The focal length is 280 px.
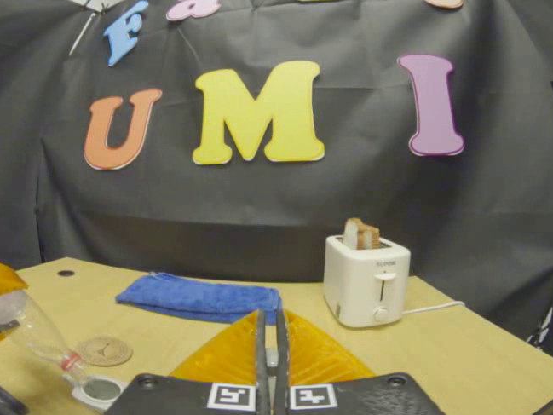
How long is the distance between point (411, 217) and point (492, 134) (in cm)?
32.2

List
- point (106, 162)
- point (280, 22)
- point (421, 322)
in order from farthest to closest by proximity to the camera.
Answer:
point (106, 162) > point (280, 22) > point (421, 322)

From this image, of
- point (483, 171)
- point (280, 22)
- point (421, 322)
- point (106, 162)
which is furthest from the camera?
point (106, 162)

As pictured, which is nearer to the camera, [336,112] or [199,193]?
[336,112]

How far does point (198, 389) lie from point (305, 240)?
0.60 meters

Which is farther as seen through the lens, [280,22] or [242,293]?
[280,22]

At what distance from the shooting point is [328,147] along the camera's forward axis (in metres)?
0.63

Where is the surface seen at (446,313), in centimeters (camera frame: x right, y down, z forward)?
(33.3, 24.2, 43.0)

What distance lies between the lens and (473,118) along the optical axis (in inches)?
20.11

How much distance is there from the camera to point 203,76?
724 mm

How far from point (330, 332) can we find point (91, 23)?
72.45 inches

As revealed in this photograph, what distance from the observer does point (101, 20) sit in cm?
89.8

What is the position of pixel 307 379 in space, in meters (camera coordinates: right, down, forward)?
(0.011, 0.069, 0.079)

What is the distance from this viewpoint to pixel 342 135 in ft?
2.05

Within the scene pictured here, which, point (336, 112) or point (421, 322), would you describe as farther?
point (336, 112)

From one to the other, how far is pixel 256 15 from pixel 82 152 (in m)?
0.82

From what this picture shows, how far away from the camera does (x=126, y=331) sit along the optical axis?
40.2 centimetres

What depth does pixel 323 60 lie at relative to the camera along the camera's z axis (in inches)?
25.24

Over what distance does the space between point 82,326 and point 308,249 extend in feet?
1.79

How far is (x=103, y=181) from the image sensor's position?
0.77 metres

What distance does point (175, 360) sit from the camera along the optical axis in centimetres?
33.9

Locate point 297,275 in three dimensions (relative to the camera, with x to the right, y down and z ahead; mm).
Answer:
(55, 199, 687)

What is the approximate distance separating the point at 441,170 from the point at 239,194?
496mm
